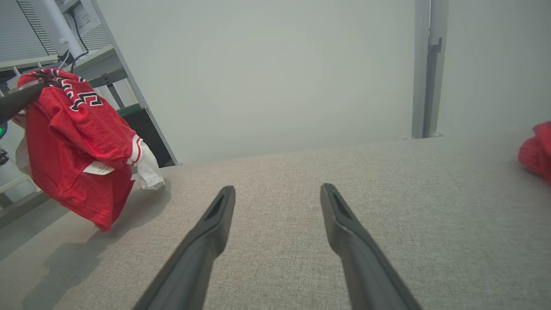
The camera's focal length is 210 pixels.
Of point (105, 107) and point (231, 199), the one with the larger depth is point (105, 107).
The distance between the lens and point (453, 46) is 514 millimetres.
Relative to the camera, point (351, 194) sits at a depth of 273 millimetres.
Between point (453, 46) and point (231, 199), the distance is 706 millimetres.
Of point (434, 259) and point (452, 18), the one with the larger depth is point (452, 18).
distance from point (452, 18) to point (269, 224) is roughly 653 millimetres
Relative to the camera, point (269, 224) sits at a depth of 261 millimetres.
The real-world distance between point (105, 107) and point (351, 194) is approximately 388 millimetres.
